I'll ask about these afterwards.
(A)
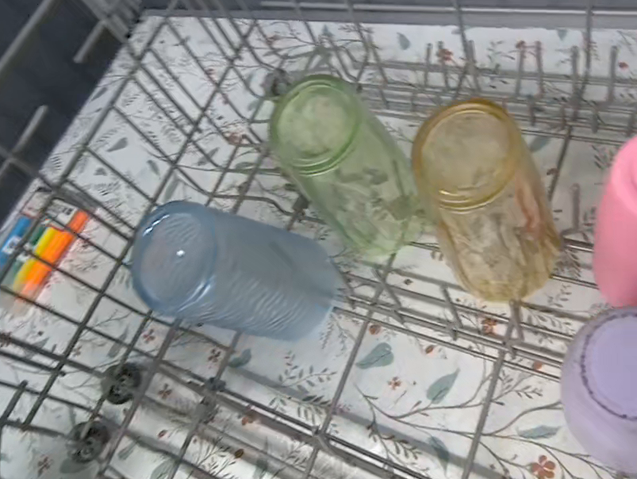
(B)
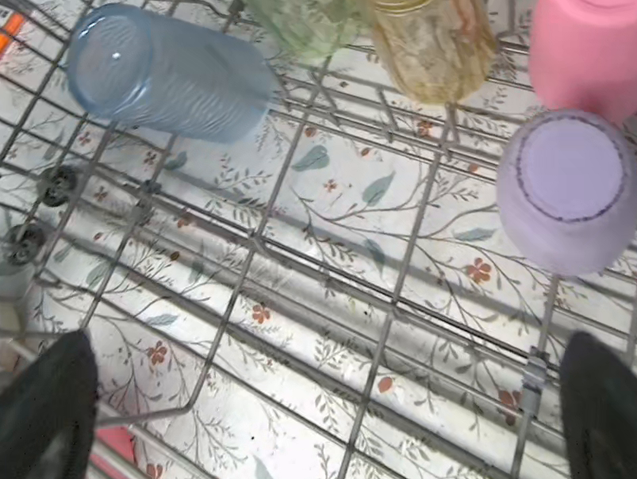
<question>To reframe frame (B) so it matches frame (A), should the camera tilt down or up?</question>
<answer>up</answer>
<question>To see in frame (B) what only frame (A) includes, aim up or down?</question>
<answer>up</answer>
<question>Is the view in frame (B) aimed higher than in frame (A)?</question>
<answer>no</answer>
